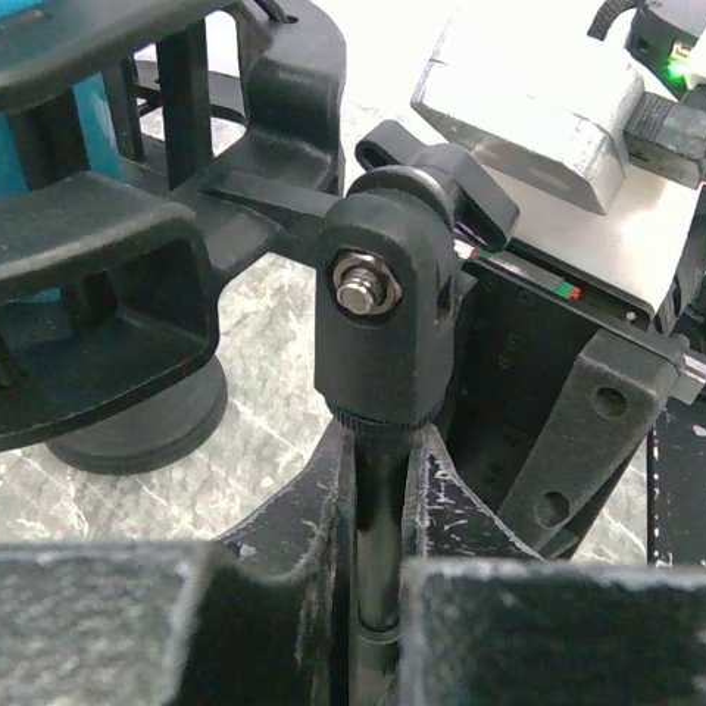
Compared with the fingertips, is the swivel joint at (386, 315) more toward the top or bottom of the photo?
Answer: top
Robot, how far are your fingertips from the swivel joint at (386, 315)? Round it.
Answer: 6 cm
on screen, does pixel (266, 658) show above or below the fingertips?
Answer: below
